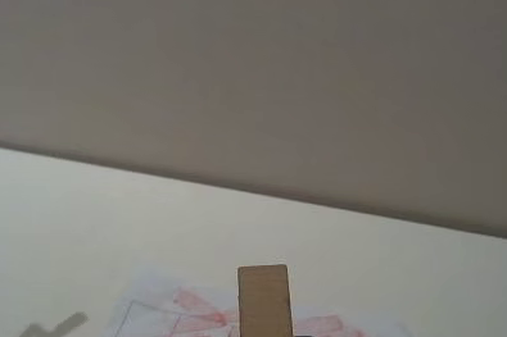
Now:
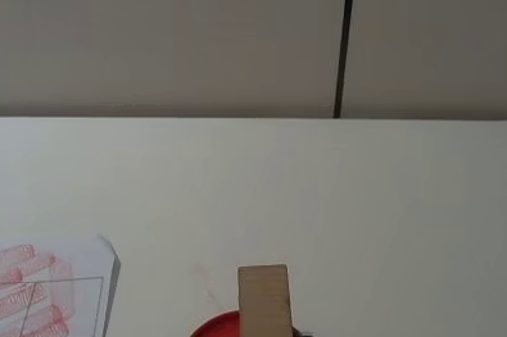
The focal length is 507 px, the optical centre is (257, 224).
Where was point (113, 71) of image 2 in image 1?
[400, 177]
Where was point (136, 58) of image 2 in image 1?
[425, 170]
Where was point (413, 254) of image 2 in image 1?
out of view
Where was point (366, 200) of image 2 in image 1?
out of view
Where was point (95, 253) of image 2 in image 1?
out of view
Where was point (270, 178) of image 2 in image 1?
out of view
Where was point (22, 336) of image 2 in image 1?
out of view
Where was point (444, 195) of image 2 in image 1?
out of view
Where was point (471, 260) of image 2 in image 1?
out of view
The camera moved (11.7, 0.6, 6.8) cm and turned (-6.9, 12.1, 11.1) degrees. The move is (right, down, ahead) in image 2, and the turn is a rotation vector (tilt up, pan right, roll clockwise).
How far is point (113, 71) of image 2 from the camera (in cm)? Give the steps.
Same point in image 1: (400, 177)
Lens distortion: small
Without the rotation = (400, 177) rotated by (6.9, -12.1, -11.1) degrees = (274, 101)
Shift in x = 274 - 113 = 161 px
Pixels from centre = 274 - 257 = 17 px
Depth = (focal length * move right - pixels from centre * move ahead) / shift = (507 * 11.7 - 17 * 6.8) / 161 = (5931.9 - 115.6) / 161 = 5816.3 / 161 = 36.1 cm
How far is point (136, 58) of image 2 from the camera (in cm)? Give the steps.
Same point in image 1: (425, 170)
Lens distortion: small
Without the rotation = (425, 170) rotated by (6.9, -12.1, -11.1) degrees = (296, 90)
Shift in x = 296 - 136 = 160 px
Pixels from centre = 296 - 257 = 39 px
Depth = (focal length * move right - pixels from centre * move ahead) / shift = (507 * 11.7 - 39 * 6.8) / 160 = (5931.9 - 265.2) / 160 = 5666.7 / 160 = 35.4 cm
